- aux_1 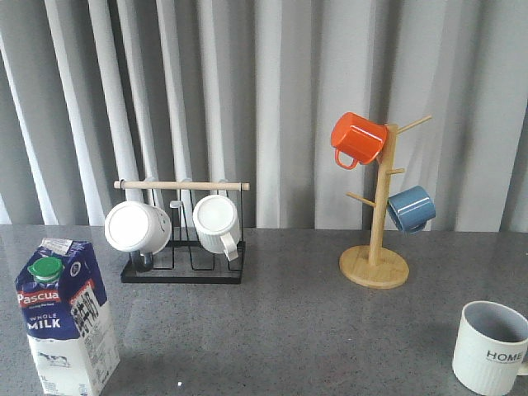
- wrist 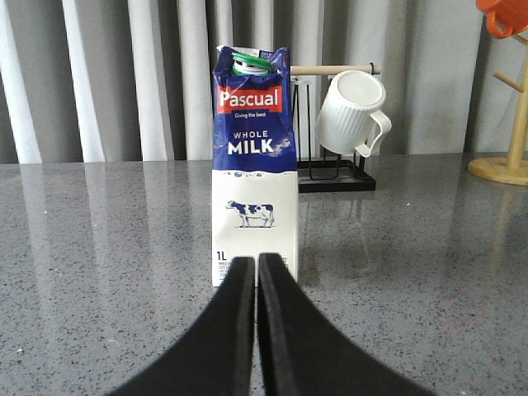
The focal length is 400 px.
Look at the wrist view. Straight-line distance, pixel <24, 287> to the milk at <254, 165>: 235 mm.
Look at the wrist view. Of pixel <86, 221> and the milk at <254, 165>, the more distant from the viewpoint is pixel <86, 221>.
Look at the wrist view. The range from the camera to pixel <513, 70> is 790 mm.
